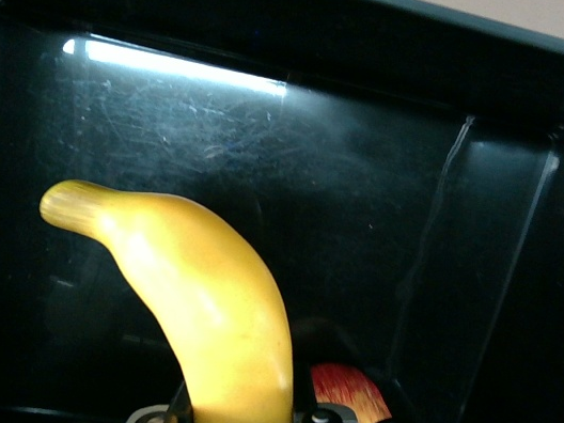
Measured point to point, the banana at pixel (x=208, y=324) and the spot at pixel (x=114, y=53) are 14.9 centimetres apart.
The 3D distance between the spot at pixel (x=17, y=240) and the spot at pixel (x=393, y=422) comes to 20.7 centimetres.
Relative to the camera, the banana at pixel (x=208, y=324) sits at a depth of 12.1 centimetres.
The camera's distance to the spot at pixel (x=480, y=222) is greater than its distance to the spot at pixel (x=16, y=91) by 3.7 centimetres.
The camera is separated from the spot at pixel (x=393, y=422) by 10.9 centimetres.
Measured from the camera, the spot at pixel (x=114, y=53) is 20.2 centimetres away.
